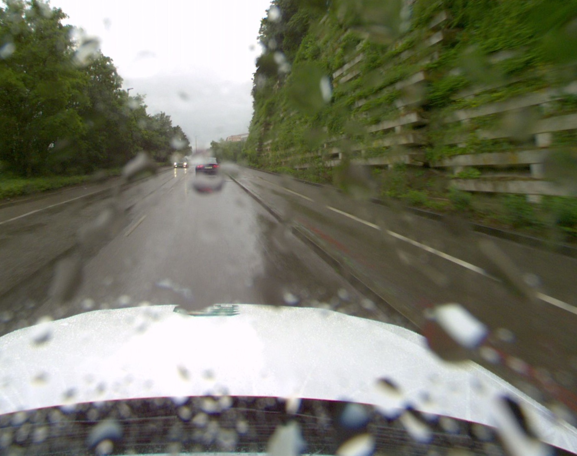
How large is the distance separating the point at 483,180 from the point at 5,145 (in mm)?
15445

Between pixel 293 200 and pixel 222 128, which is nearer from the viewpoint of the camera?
pixel 293 200

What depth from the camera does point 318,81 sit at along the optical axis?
76.2 feet

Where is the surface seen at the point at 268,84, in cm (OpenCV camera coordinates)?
(-263, -1837, 5053)

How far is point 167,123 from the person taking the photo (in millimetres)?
61073

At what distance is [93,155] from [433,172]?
2177 cm

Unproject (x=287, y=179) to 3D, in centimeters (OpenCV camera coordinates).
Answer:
(-20, -246, 2075)

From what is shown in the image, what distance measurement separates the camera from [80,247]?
6.30 metres

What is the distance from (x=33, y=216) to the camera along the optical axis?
9.08 metres

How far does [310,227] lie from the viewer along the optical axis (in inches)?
309

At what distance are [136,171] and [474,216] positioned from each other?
30.7m

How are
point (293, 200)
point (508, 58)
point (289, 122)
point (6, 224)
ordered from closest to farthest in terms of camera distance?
point (6, 224) → point (508, 58) → point (293, 200) → point (289, 122)

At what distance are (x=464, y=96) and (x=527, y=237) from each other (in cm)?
549

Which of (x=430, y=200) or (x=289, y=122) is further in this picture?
(x=289, y=122)

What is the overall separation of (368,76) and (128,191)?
10.8 metres

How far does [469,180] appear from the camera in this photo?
34.6 feet

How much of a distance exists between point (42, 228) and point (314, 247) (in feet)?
18.2

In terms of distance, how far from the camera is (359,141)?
1551 cm

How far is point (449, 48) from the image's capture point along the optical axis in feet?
39.9

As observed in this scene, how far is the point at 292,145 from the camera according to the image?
26464mm

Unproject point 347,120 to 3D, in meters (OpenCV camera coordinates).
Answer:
(2.36, -4.49, 17.23)

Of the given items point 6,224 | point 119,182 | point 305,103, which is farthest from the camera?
point 305,103

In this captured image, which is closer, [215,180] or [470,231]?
[470,231]
